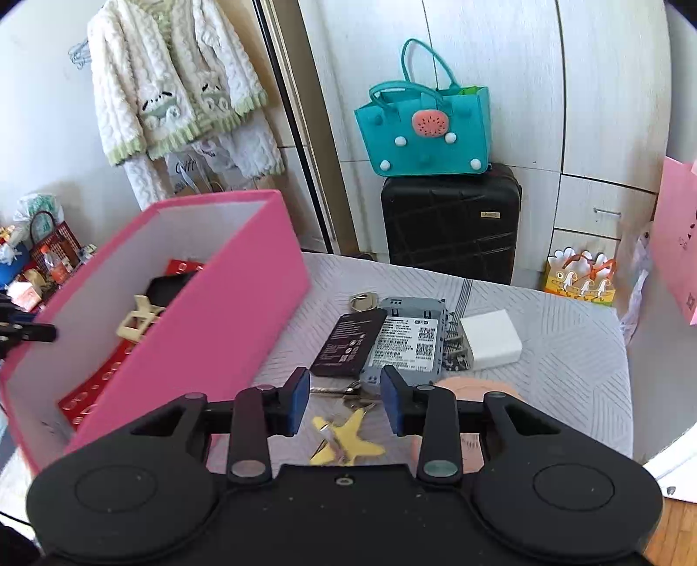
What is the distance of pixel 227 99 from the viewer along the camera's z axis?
2.948 feet

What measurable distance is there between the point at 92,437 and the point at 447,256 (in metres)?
0.844

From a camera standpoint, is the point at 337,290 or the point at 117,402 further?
the point at 337,290

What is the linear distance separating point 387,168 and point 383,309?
0.617 metres

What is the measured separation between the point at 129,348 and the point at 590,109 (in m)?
1.078

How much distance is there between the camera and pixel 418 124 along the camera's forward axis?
63.4cm

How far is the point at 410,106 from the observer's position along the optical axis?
0.627 meters

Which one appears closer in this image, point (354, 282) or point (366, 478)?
point (366, 478)

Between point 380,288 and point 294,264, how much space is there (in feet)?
0.279

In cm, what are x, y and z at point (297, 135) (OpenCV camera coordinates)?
(-11.9, -43.8, 76.5)

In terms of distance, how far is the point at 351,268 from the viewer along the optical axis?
0.338m

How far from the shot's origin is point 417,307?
0.891 feet

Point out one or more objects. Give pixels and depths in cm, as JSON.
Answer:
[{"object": "teal bag", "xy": [429, 126], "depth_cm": 63.1}, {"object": "fluffy white robe", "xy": [174, 87], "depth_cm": 72.6}, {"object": "black suitcase", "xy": [451, 222], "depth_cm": 75.9}]

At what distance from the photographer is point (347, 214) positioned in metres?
1.223

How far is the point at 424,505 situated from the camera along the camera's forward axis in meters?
0.048

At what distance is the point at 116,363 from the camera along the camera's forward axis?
11.72 inches

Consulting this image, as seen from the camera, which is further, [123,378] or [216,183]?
[216,183]

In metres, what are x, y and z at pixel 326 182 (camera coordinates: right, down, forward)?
(-0.067, -0.493, 1.265)
